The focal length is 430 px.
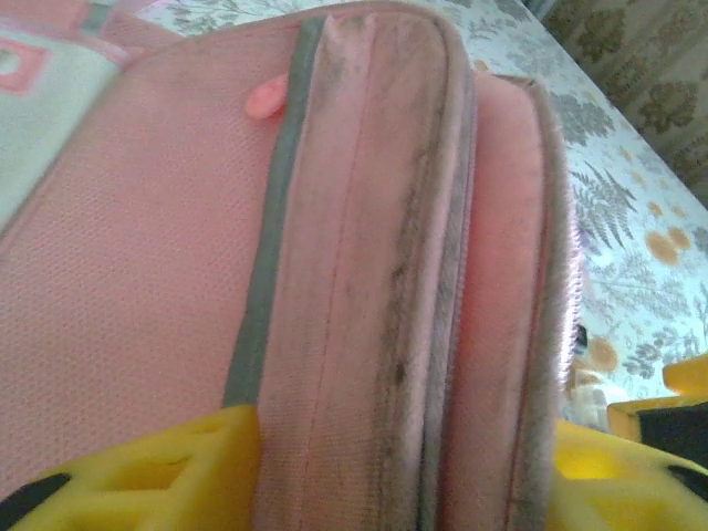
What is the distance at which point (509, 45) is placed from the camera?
541 mm

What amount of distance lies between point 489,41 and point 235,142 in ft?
1.638

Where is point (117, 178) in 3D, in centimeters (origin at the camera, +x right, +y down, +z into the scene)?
(-7.9, -2.9, 14.0)

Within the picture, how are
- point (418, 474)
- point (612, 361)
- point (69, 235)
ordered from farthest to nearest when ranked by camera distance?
1. point (612, 361)
2. point (69, 235)
3. point (418, 474)

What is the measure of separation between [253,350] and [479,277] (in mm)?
59

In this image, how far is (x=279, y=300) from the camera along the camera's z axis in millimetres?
102

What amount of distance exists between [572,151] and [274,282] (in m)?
0.465

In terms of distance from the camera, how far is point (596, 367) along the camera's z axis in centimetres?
33.4

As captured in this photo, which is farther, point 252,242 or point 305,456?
point 252,242

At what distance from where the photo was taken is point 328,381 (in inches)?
3.15

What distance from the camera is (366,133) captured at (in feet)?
0.321

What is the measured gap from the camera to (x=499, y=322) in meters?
0.066

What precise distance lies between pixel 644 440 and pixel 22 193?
277 millimetres

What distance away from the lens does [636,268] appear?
0.411 metres

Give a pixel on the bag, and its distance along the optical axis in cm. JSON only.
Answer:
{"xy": [144, 288], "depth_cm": 12.1}

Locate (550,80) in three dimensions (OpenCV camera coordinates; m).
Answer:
(0.240, -0.232, 0.533)

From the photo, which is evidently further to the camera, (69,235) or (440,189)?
(69,235)

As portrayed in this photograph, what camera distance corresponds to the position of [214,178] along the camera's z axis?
13.5 cm
